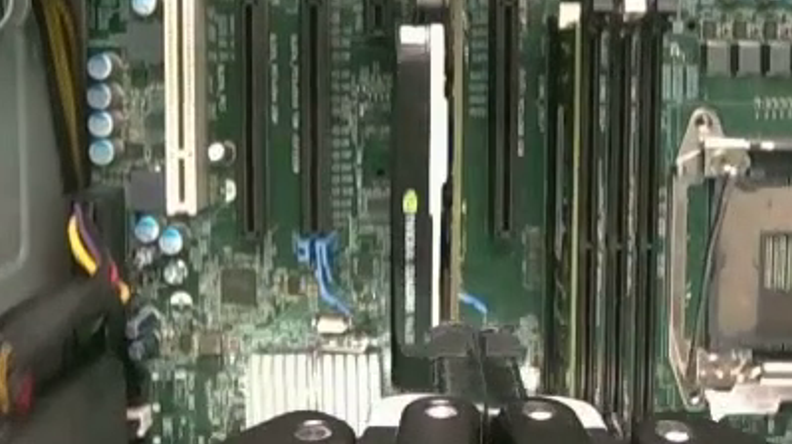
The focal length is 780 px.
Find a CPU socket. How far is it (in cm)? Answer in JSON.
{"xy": [779, 302], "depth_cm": 26.1}
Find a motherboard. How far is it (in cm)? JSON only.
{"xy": [713, 28], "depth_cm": 25.8}
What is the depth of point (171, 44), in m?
0.24
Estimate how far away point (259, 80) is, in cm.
25.2
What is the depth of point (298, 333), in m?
0.26
